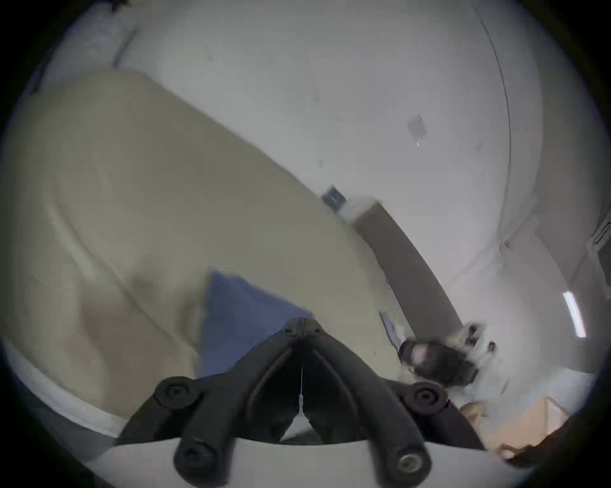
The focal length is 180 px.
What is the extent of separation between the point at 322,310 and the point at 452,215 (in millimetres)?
2364

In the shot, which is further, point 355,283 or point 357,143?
point 357,143

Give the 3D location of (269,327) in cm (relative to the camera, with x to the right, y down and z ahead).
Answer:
(-6.5, 14.8, 29.6)

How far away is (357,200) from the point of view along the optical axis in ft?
4.708

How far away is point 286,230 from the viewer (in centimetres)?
59.3

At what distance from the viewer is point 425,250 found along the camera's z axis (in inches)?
74.20

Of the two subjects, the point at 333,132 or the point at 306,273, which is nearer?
the point at 306,273

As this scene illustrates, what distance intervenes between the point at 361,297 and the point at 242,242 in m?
0.554

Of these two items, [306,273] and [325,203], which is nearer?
[306,273]

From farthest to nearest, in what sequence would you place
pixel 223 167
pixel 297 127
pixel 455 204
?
pixel 455 204
pixel 297 127
pixel 223 167

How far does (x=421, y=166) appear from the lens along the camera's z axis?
4.251ft

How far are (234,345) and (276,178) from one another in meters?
0.818

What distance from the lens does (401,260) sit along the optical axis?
1.091m

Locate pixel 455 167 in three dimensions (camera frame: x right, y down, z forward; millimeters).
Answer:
(1563, -806, 1345)

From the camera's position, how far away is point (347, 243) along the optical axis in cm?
108.7

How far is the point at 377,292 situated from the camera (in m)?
0.905

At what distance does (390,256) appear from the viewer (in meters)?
1.162

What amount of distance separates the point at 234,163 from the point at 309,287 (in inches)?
20.65

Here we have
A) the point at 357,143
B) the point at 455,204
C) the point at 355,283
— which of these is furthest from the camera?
the point at 455,204

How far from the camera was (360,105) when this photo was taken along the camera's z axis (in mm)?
897

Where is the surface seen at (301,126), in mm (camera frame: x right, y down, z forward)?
(-25, -721, 951)

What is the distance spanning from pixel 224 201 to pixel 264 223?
13.2 cm

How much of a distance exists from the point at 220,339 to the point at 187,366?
66 millimetres
